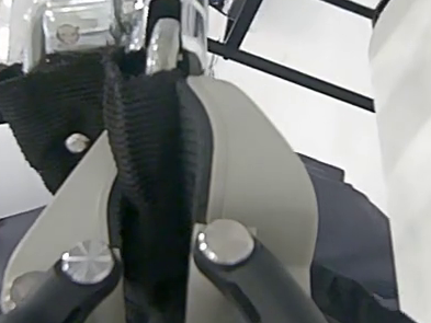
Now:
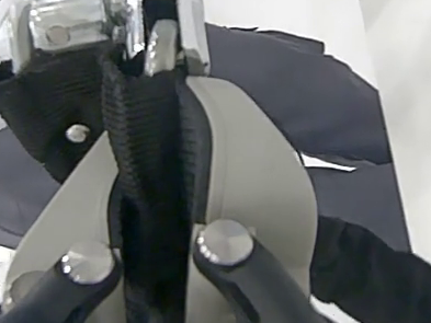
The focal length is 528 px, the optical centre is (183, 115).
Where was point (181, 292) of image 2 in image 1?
moved
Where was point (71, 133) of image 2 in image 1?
moved
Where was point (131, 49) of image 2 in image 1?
moved
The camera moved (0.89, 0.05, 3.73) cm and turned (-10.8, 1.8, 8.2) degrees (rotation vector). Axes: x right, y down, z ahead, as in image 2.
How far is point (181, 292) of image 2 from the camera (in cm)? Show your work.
In image 1: it moved, so can't triangulate
Depth ≈ 11.0 cm
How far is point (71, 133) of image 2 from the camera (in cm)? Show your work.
In image 1: it moved, so can't triangulate
Depth ≈ 12.9 cm
